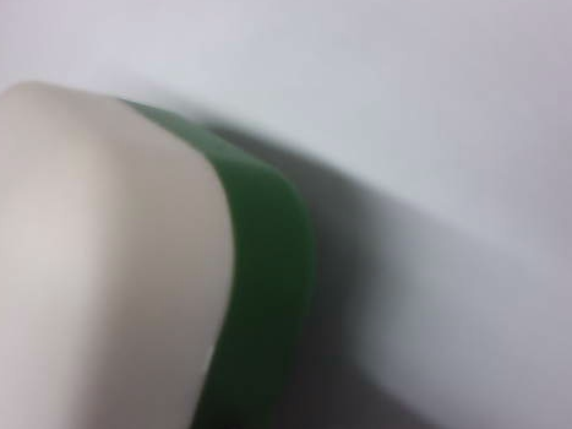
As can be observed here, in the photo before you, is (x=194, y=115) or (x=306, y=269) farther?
(x=194, y=115)

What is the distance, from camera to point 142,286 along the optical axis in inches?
3.14

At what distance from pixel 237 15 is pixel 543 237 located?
9.2cm

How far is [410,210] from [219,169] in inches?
1.72

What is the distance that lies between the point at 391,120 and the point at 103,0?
0.363ft

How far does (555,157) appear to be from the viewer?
0.327ft

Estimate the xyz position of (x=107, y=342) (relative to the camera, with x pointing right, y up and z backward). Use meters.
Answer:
(-0.025, -0.018, -0.078)

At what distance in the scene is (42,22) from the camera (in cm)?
20.0

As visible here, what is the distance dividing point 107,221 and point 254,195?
27 millimetres

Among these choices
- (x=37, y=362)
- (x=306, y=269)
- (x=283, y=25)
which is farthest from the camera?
(x=283, y=25)

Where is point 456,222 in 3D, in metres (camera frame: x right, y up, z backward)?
(0.034, -0.002, -0.110)

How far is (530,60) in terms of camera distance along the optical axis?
0.102 m

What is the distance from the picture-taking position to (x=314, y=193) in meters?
0.131

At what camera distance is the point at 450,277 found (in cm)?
11.1

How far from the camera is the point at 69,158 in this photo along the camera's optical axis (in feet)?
0.288

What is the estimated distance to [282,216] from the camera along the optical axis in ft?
0.329

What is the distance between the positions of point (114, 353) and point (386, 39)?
84 mm

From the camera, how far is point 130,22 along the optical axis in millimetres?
171

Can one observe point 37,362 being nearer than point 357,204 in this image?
Yes

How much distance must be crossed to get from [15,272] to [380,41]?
84mm

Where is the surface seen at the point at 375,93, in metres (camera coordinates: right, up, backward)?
(0.019, 0.026, -0.121)

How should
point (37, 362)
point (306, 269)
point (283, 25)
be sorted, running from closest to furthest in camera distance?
1. point (37, 362)
2. point (306, 269)
3. point (283, 25)
